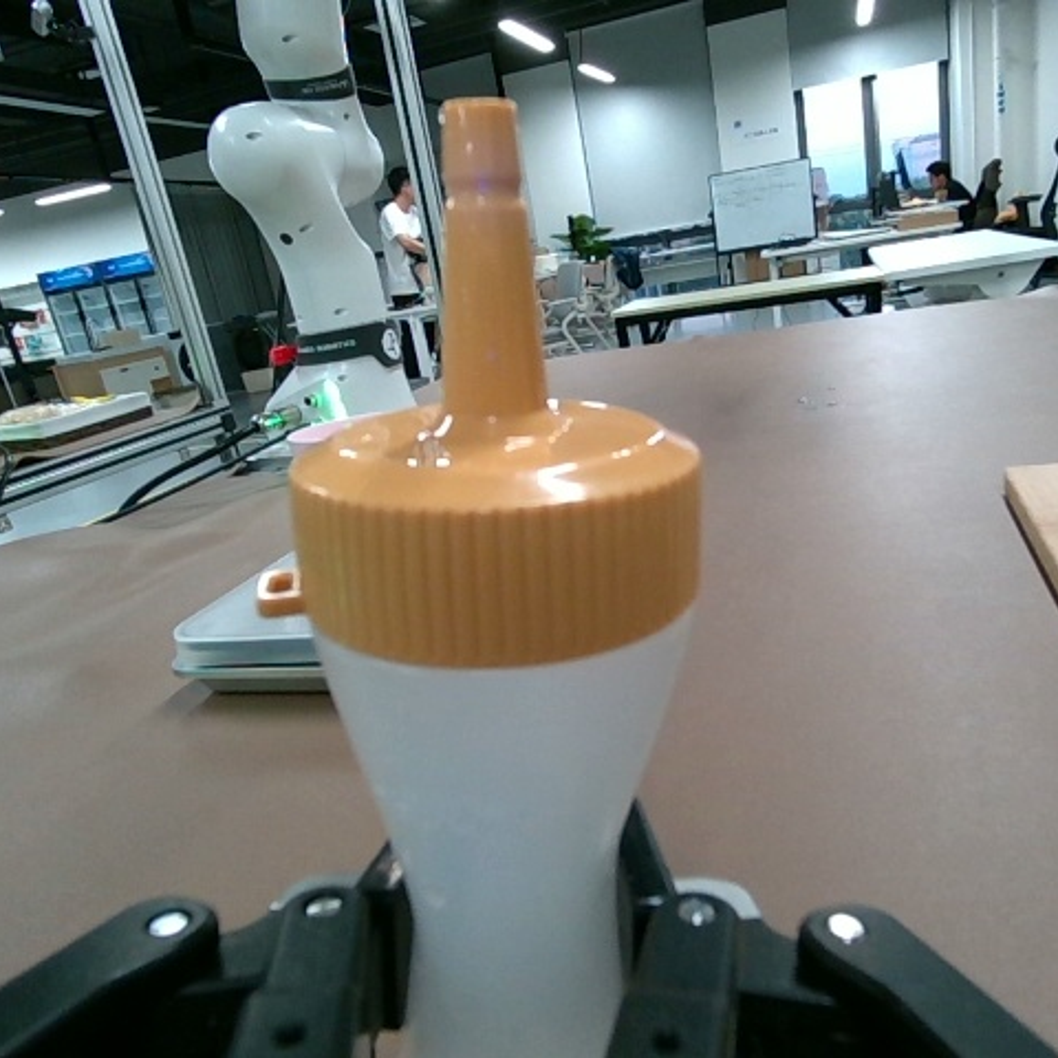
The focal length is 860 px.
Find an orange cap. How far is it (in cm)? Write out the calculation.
Location: (505, 527)
Endpoints: (495, 100), (495, 666)
Size in pixels = 666 - 100 = 566 px
True size ≈ 6.2 cm
Distance = focal length · true size / size in pixels = 860 · 6.2 / 566 = 9.4 cm
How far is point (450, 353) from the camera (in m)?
0.102
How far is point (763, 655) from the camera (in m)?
0.396
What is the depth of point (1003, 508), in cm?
52.6
